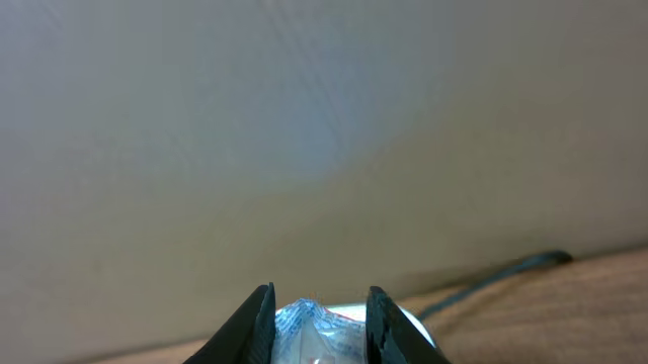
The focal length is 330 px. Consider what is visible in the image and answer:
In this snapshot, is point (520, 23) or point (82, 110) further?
point (82, 110)

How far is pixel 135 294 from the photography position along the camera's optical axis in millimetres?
287

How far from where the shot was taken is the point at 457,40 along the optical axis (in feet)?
0.447

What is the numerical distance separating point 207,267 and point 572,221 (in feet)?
0.806

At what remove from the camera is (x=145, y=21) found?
14.4 cm

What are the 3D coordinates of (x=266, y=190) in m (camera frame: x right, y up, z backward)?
(-0.033, -0.006, -0.198)

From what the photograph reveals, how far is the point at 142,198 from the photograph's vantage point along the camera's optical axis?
0.698 feet

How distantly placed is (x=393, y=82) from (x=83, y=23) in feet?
0.469

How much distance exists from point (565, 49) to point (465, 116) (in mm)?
46

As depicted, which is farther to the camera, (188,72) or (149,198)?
(149,198)

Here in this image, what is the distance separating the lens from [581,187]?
0.174m

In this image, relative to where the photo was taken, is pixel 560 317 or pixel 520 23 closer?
pixel 520 23

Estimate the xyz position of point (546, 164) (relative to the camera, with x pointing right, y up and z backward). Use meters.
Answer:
(0.116, 0.009, -0.168)

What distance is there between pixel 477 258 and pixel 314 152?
0.133 meters

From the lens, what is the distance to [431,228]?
0.204 metres

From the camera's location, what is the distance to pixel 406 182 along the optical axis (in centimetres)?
18.4

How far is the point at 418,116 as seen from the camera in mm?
159
